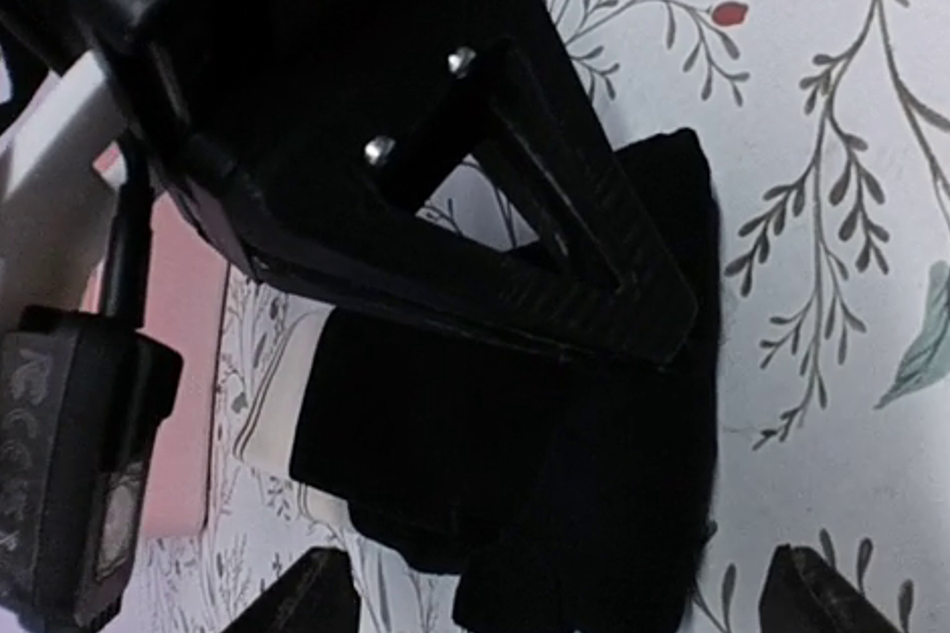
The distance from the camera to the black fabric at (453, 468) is 7 inches.
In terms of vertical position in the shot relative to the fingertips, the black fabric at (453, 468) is further up.
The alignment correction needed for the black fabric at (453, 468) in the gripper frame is 1 inch to the left and 2 inches down.
